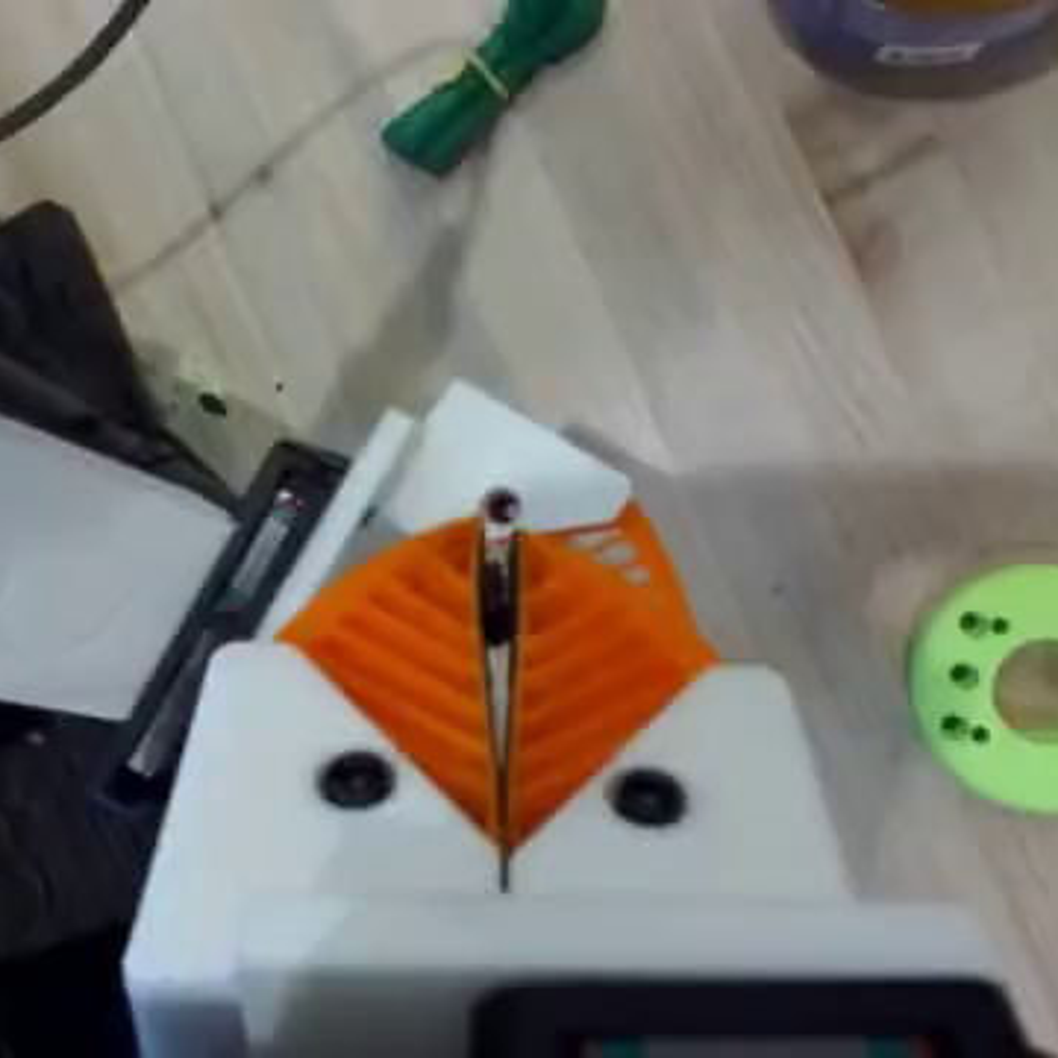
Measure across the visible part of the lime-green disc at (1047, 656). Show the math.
Physical size ~ 8.8 cm
Edges: (1047, 565), (1047, 812)
Apparent size = 812 - 565 = 247 px
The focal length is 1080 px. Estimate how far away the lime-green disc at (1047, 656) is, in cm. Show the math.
Depth = focal length * physical size / apparent size = 1080 * 8.8 / 247 = 38.5 cm
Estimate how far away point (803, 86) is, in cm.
41.4
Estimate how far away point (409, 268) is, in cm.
44.9
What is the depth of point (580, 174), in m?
0.433
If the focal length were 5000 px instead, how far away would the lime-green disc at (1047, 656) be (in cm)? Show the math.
Depth = focal length * physical size / apparent size = 5000 * 8.8 / 247 = 178.1 cm
